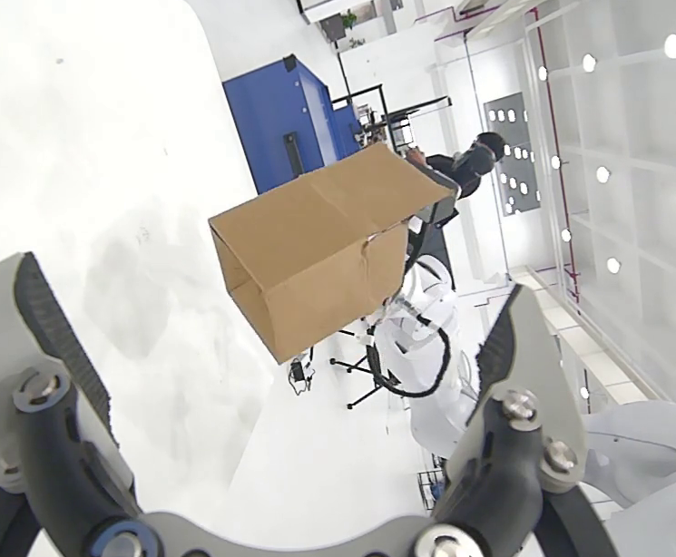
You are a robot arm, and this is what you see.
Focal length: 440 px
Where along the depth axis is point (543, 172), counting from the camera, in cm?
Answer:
726.8
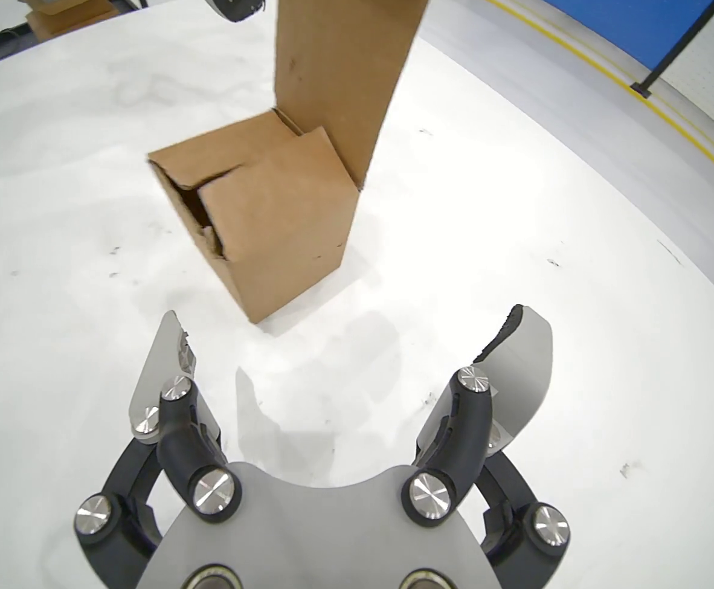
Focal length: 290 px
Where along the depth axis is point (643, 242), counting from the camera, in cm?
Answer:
29.3
